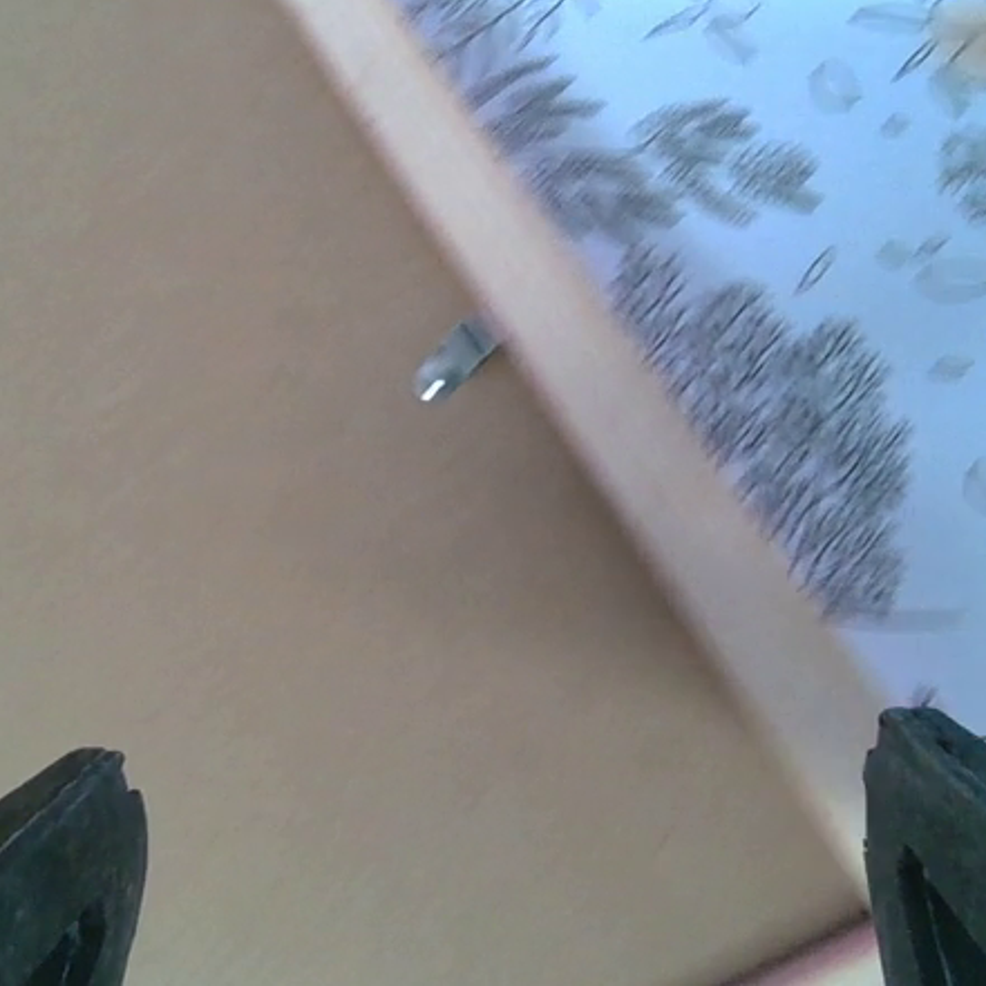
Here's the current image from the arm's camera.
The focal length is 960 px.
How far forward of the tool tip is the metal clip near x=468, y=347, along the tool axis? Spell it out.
three inches
